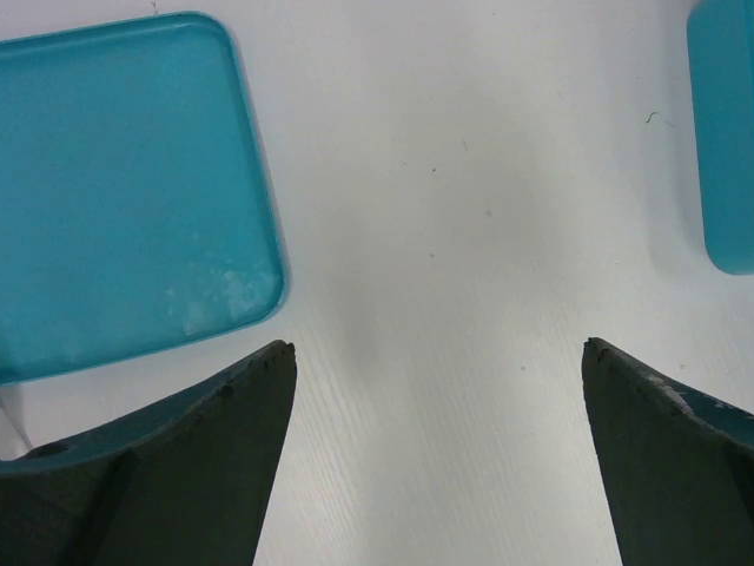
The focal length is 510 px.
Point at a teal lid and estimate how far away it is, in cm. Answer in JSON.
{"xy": [90, 177], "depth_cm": 29.1}
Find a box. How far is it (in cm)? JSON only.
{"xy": [732, 142], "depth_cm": 29.0}
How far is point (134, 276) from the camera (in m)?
0.29
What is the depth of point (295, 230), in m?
0.30
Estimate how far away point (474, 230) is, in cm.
31.0
